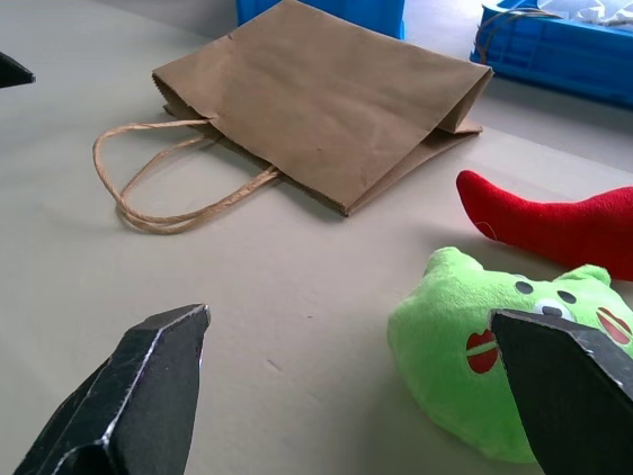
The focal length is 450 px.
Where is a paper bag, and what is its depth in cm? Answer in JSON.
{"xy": [345, 106], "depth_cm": 31.4}
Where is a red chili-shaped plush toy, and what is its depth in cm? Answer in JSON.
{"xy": [625, 230], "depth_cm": 21.2}
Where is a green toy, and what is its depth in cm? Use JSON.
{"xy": [442, 342], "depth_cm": 16.0}
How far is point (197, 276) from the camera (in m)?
0.242
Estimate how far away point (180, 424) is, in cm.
8.1
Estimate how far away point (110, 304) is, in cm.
22.8
